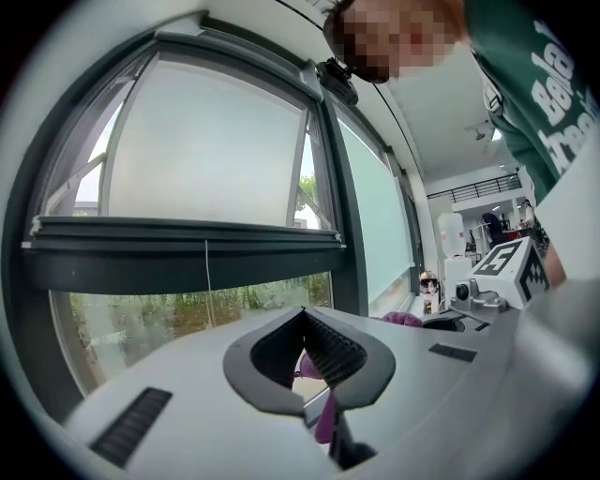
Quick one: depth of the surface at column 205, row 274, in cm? 22.5
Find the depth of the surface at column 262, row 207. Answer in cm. 48.6
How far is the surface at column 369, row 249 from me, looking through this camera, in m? 0.803
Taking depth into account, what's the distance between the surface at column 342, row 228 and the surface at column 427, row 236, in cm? 259.5
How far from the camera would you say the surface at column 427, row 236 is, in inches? 80.3
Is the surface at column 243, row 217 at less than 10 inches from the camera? no
